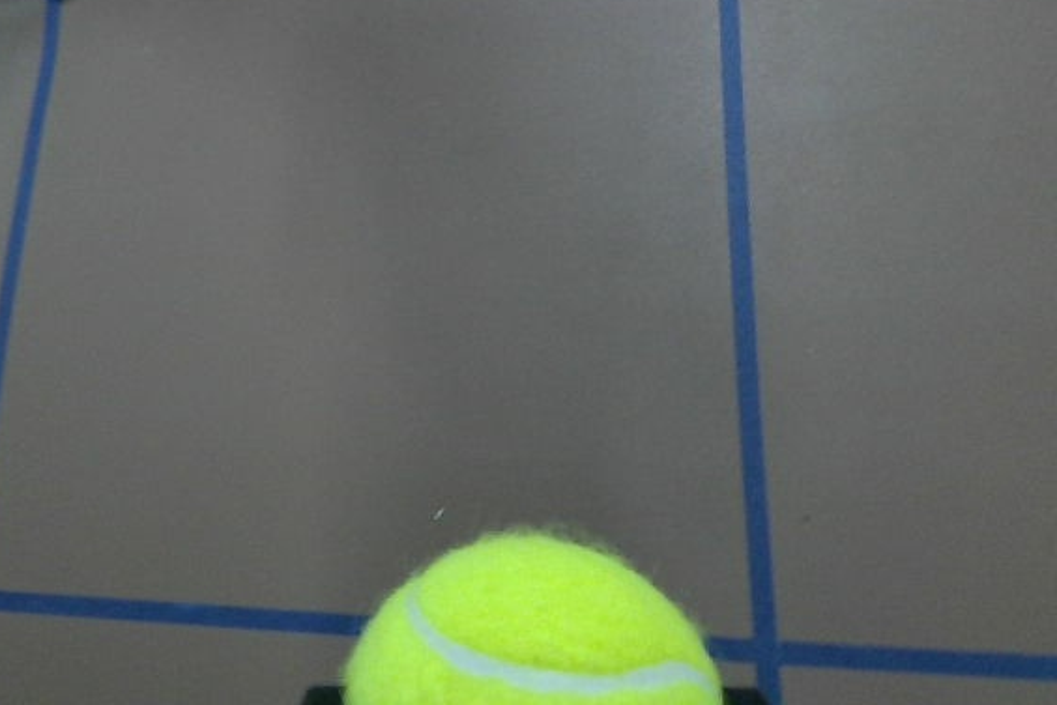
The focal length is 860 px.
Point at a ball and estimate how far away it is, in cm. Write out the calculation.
Position in the image: (526, 616)
Edges: (373, 618), (685, 618)
Size in pixels = 685 - 373 = 312 px
True size ~ 5.0 cm
Distance = focal length * true size / size in pixels = 860 * 5.0 / 312 = 13.8 cm
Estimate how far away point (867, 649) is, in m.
0.387
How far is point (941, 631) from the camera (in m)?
0.383
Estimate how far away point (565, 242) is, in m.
0.465
